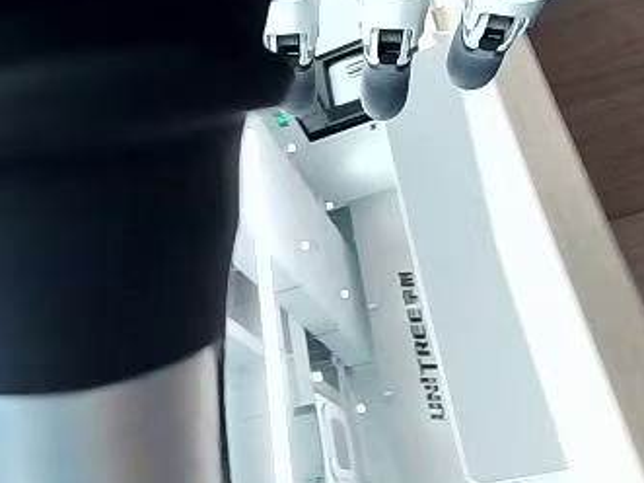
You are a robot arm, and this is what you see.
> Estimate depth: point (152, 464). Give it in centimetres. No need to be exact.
around 7 centimetres
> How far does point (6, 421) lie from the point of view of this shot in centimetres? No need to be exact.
around 6 centimetres
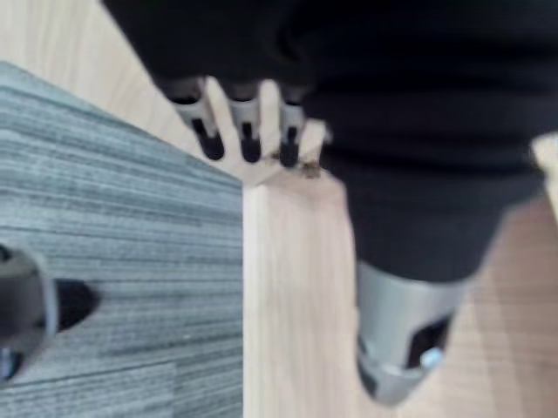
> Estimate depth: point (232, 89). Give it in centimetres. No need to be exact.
around 11 centimetres
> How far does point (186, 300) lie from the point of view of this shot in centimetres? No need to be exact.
around 43 centimetres
